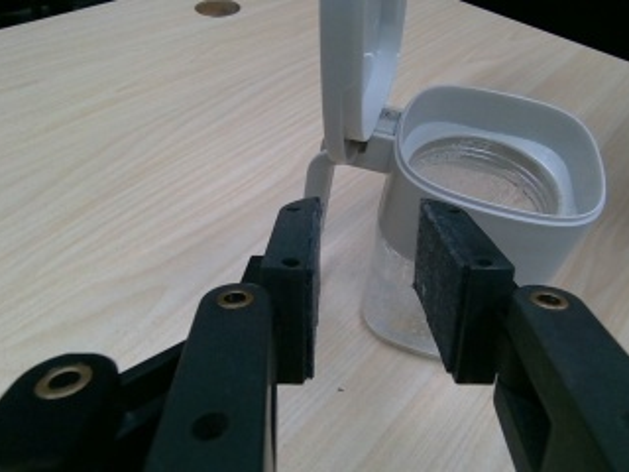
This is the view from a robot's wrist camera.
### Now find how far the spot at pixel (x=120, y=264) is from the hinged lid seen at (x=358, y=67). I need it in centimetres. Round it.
19 cm

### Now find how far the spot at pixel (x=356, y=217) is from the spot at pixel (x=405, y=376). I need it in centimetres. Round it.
11 cm

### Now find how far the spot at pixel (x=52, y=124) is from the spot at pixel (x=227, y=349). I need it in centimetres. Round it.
33 cm

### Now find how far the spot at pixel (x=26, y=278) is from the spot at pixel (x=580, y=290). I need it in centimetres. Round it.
31 cm

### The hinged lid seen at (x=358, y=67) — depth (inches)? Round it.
4 in

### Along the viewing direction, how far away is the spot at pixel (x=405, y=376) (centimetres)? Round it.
20 cm

